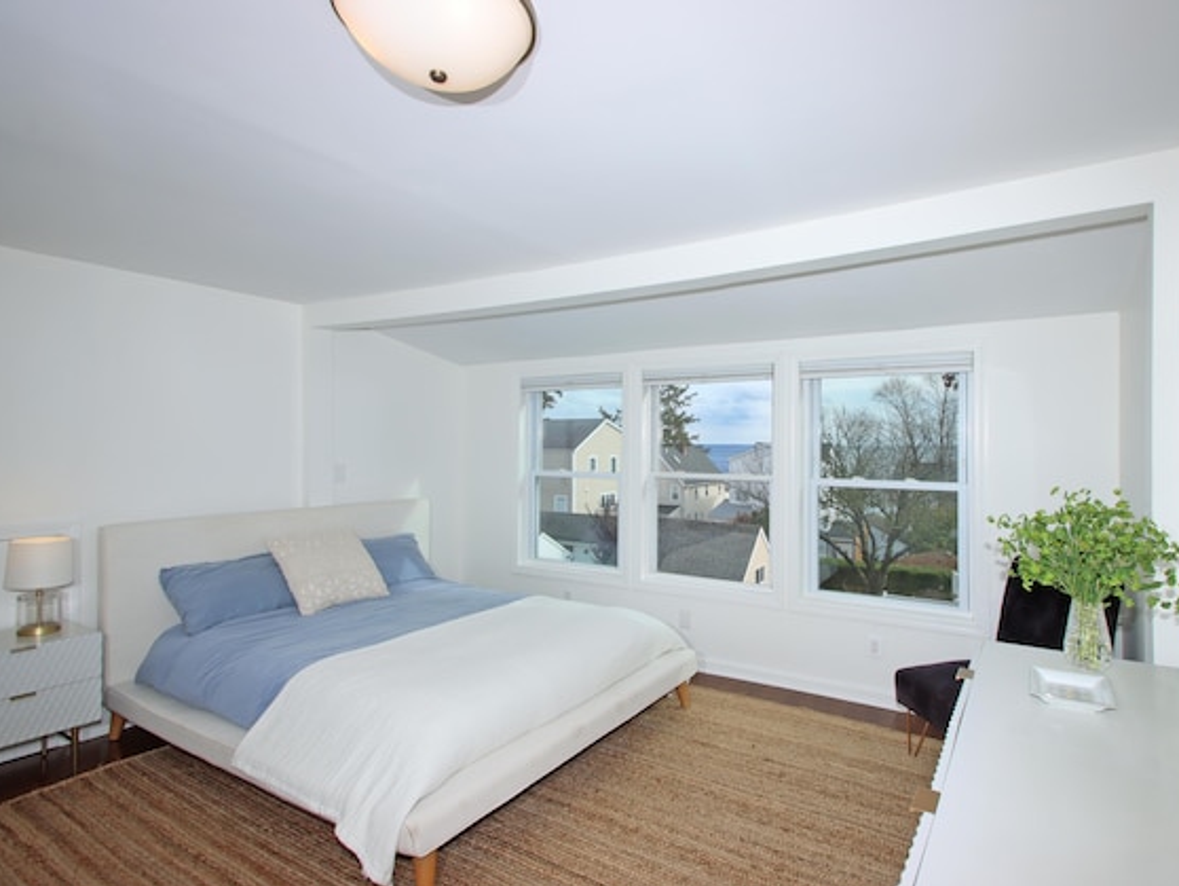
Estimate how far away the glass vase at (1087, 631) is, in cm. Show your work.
Edge pixels: (1088, 603), (1088, 670)
True size ≈ 19.5 cm
Size in pixels = 670 - 603 = 67 px
Focal length ≈ 640 px
Distance from the camera = focal length × true size / size in pixels = 640 × 19.5 / 67 = 186.3 cm
